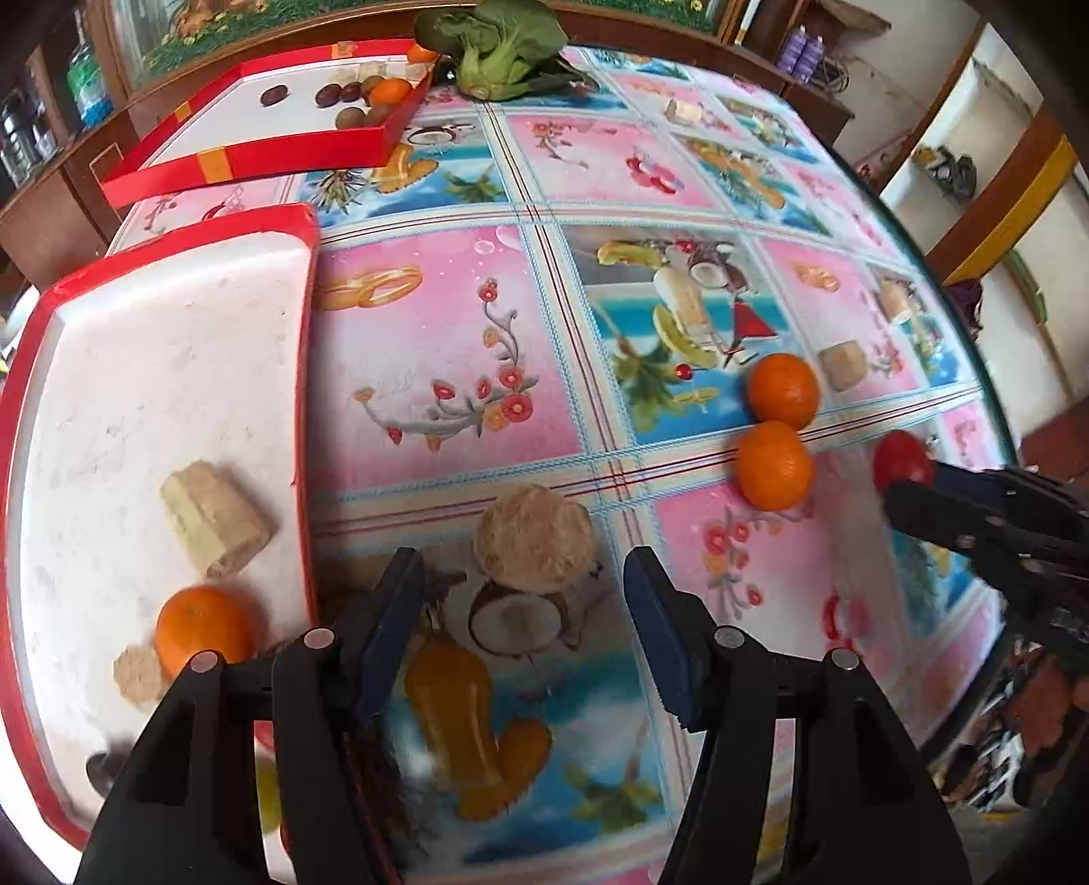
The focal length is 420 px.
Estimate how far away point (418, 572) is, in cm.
10.9
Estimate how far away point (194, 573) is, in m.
0.114
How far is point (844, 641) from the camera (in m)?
0.137
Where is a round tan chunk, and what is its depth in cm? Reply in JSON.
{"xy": [535, 542], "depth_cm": 12.7}
